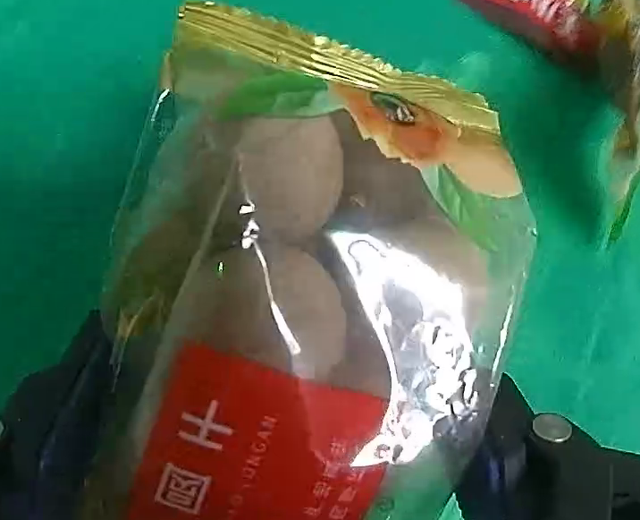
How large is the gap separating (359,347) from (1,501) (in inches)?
2.17

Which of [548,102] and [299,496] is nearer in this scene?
[299,496]

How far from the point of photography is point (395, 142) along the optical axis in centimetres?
8.1

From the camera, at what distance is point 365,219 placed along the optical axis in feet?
0.249

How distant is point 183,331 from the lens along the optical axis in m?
0.072

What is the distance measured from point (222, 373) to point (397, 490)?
0.032 m

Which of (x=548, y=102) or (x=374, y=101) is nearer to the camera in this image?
(x=374, y=101)

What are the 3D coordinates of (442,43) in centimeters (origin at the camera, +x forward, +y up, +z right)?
(17.9, 7.4, 4.4)

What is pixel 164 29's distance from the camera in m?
0.158

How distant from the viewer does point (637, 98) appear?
0.493ft

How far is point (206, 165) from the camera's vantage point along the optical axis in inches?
3.05

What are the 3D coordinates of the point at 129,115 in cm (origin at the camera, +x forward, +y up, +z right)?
(14.8, 4.1, -5.5)

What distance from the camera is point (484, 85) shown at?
0.178m

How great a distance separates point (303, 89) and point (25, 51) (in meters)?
0.117

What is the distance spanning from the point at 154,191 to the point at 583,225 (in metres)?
0.146

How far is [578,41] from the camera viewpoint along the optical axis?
18.7 cm

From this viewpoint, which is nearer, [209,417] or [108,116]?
[209,417]

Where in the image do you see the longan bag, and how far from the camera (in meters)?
[302,323], 0.072 meters
